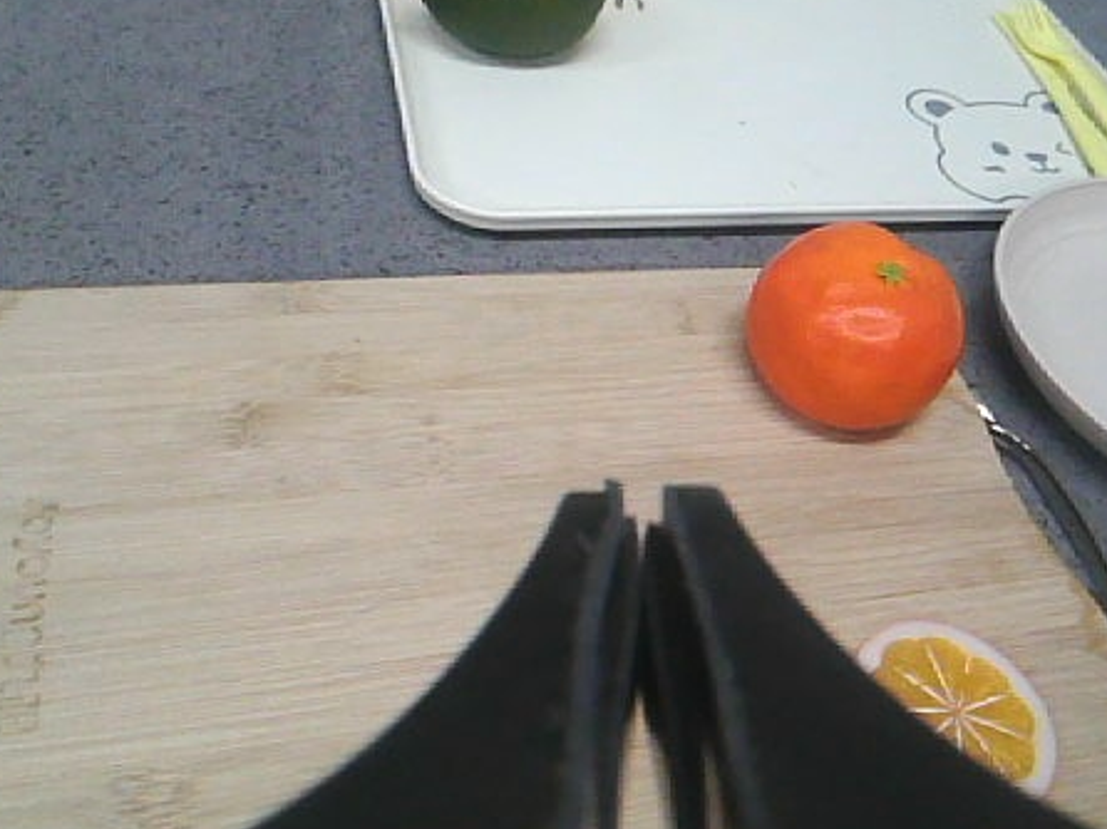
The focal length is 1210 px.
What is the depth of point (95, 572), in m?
0.321
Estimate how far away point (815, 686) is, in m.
0.082
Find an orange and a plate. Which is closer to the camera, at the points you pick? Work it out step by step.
Orange: at (855, 313), depth ≈ 38.7 cm
Plate: at (790, 73), depth ≈ 61.1 cm
Comparison: 38.7 < 61.1
Answer: orange
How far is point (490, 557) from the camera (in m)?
0.348
